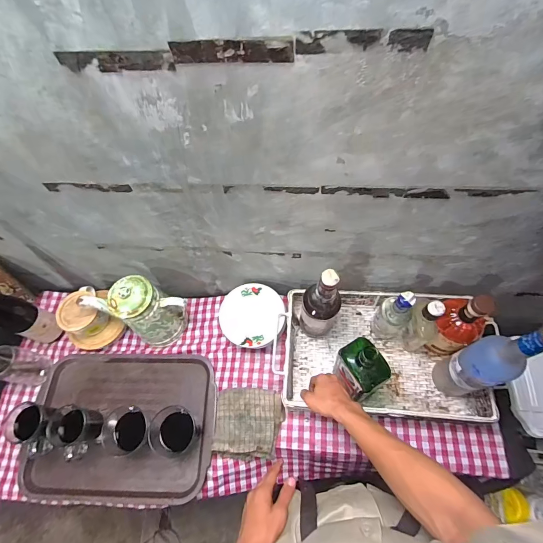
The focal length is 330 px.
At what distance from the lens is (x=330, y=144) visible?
418 mm

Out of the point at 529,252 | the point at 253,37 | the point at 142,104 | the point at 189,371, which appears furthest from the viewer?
the point at 189,371

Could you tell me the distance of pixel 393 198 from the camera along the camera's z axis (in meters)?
0.496

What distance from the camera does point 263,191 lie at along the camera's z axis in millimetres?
513

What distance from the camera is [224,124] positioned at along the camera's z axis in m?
0.402

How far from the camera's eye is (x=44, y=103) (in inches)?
15.60

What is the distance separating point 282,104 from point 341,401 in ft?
1.599

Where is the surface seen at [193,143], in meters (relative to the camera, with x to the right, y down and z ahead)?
(-0.104, -0.170, 0.433)

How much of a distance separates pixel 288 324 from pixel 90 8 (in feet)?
1.963

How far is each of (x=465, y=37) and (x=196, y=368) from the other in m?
0.762

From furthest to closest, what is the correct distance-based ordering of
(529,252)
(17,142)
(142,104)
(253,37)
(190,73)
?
(529,252) > (17,142) > (142,104) > (190,73) > (253,37)

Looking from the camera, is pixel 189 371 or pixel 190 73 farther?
pixel 189 371

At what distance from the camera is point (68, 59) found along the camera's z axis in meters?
0.345

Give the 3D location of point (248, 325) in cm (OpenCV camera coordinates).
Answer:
(-5.2, 12.4, 74.7)

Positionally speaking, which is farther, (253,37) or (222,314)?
(222,314)

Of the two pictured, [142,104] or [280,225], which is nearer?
[142,104]

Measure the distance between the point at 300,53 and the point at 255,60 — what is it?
45 millimetres

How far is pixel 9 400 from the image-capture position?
0.791 meters

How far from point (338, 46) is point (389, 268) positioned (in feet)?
1.591

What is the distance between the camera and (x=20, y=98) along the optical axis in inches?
15.41

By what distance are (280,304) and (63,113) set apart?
0.527m

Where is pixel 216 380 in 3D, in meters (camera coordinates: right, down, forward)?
(-0.130, 0.260, 0.775)

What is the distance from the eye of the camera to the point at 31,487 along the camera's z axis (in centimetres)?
69.9
